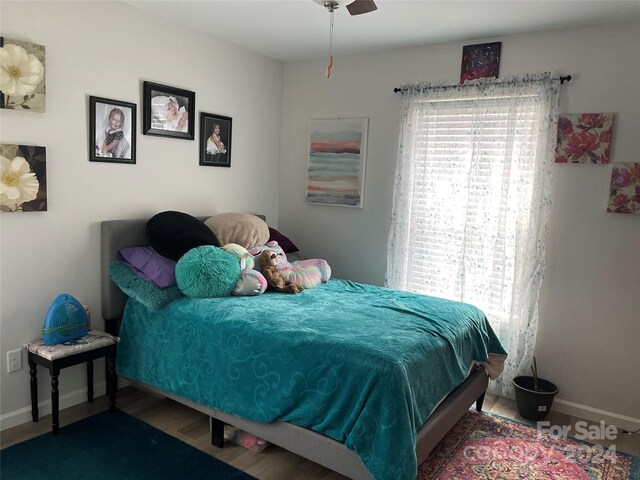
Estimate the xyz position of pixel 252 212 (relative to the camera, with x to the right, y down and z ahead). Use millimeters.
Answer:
(-605, -246, 4305)

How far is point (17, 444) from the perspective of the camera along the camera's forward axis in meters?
2.57

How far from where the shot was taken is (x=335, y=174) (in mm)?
4184

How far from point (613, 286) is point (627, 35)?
157 centimetres

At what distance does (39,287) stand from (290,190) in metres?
2.29

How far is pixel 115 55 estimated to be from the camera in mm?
3059

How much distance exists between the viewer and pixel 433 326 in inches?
103

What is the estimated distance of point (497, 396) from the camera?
3.53 metres

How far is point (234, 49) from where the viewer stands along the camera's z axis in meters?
3.91

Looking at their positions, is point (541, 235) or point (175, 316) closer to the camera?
point (175, 316)

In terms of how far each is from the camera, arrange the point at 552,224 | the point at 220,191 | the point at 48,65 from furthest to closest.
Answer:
the point at 220,191, the point at 552,224, the point at 48,65

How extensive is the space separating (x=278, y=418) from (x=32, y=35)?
7.98 ft

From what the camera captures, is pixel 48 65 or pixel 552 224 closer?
pixel 48 65

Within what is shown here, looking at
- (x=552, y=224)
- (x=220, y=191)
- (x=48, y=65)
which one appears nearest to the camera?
(x=48, y=65)

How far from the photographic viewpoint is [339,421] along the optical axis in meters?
2.15

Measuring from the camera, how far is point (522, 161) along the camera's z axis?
333cm

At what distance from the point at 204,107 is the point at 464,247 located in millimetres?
2249

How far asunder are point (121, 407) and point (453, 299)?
243 centimetres

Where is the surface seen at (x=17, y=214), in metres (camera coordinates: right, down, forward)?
(-1.68, -0.14, 2.66)

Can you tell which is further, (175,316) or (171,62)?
(171,62)

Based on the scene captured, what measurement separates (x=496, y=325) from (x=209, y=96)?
277 cm

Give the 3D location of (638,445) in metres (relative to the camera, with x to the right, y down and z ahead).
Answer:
(1.94, 1.25, 2.92)

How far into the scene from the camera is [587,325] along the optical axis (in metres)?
3.21
